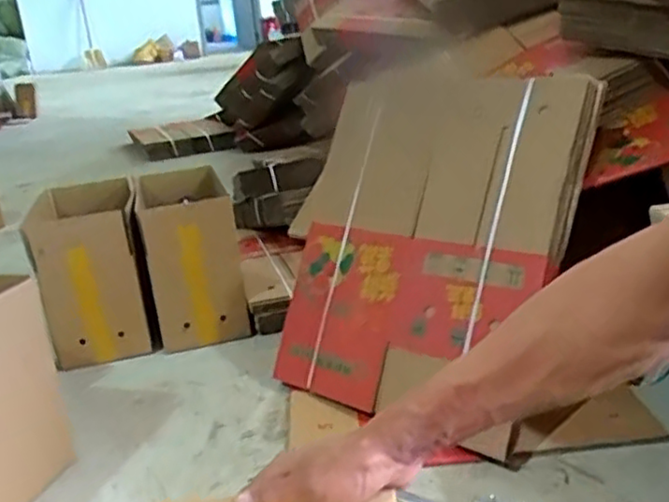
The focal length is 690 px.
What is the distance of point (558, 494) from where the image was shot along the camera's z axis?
1.032 metres

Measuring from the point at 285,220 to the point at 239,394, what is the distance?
72.6 cm

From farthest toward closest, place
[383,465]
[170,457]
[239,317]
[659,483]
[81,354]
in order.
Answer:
[239,317] → [81,354] → [170,457] → [659,483] → [383,465]

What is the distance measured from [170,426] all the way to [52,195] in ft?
1.914

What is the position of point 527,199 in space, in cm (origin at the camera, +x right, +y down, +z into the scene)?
(30.9, -8.2, 109.9)

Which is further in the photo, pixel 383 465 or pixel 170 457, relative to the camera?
pixel 170 457

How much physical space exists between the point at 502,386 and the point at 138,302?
1263 mm

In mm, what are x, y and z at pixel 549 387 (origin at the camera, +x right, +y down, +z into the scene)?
(154, 97, 490)

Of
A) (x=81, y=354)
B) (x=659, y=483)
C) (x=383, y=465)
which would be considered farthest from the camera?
(x=81, y=354)

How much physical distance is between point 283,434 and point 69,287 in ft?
1.958

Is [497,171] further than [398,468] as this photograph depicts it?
Yes

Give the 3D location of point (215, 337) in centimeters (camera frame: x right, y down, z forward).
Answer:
(-30.0, 21.8, 173.1)

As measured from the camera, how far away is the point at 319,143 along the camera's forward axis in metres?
2.894

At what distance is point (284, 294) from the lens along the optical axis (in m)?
1.658

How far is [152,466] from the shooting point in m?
1.152

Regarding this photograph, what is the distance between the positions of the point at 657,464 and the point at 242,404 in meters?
0.733

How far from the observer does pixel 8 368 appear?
1.115 m

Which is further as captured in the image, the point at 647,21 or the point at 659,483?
the point at 647,21

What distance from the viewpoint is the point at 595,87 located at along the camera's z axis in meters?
1.094

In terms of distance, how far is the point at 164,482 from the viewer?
110.9 cm

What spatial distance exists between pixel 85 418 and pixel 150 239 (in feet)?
1.248

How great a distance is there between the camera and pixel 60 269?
56.94 inches

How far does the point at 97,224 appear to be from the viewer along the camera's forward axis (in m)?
1.474
